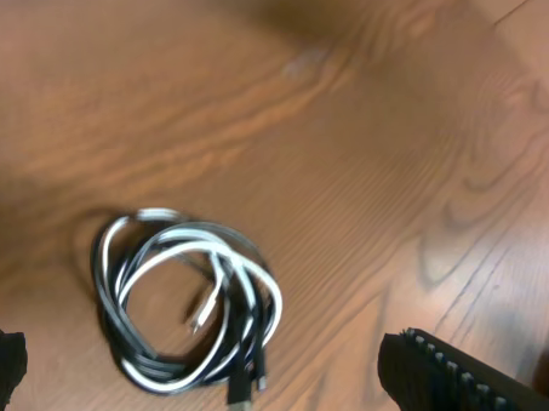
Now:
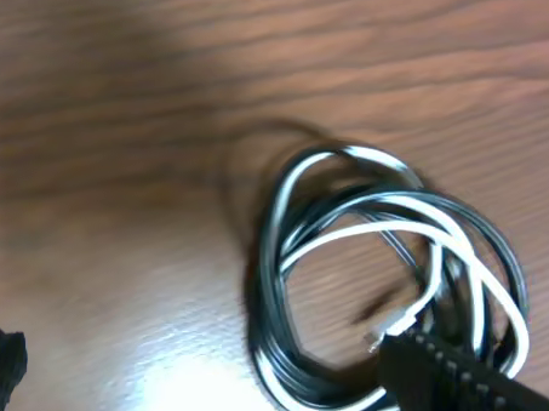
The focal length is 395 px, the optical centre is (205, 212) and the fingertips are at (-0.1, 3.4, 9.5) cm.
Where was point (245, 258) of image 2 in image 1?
[94, 305]
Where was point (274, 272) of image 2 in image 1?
[115, 306]
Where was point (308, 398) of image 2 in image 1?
[166, 378]
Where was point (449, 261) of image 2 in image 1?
[223, 261]
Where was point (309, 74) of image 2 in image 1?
[100, 176]
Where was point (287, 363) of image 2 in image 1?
[146, 360]
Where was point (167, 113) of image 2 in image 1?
[10, 225]
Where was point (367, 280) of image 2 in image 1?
[180, 292]
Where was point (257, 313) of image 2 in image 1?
[114, 337]
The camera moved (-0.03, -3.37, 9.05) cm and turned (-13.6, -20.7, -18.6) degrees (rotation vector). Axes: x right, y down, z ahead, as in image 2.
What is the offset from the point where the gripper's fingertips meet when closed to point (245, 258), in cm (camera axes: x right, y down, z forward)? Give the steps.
Same point in image 1: (94, 305)
Lens distortion: small
Without the rotation = (94, 305) rotated by (13.6, 20.7, 18.6) degrees = (231, 193)
Parallax in y = 193 - 258 = -65 px
Pixels from centre = 193 - 212 = -19 px
Depth = (focal length * move down - pixels from centre * move ahead) / parallax = (395 * (-3.37) - (-19) * 9.05) / (-65) = (-1331.15 - (-171.95)) / (-65) = -1159.2 / (-65) = 17.8 cm
Right of the camera = (x - centre x) * depth / focal length = (245 - 205) * 17.8 / 395 = 1.8 cm
Down from the camera = (y - centre y) * depth / focal length = (258 - 212) * 17.8 / 395 = 2.1 cm
Offset = (right, down, depth) - fingertips = (1.8, 2.1, 17.8) - (-0.1, 3.4, 9.5) = (1.9, -1.3, 8.3) cm
Between the fingers? no
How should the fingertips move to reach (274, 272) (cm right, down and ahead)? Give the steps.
Same point in image 1: (115, 306)
Lens distortion: small
Without the rotation = (115, 306) rotated by (13.6, 20.7, 18.6) degrees = (249, 201)
Parallax in y = 201 - 272 = -71 px
Pixels from centre = 201 - 212 = -11 px
Depth = (focal length * move down - pixels from centre * move ahead) / parallax = (395 * (-3.37) - (-11) * 9.05) / (-71) = (-1331.15 - (-99.55)) / (-71) = -1231.6 / (-71) = 17.3 cm
Right of the camera = (x - centre x) * depth / focal length = (274 - 205) * 17.3 / 395 = 3.0 cm
Down from the camera = (y - centre y) * depth / focal length = (272 - 212) * 17.3 / 395 = 2.6 cm
Offset = (right, down, depth) - fingertips = (3.0, 2.6, 17.3) - (-0.1, 3.4, 9.5) = (3.1, -0.8, 7.8) cm
Between the fingers? no
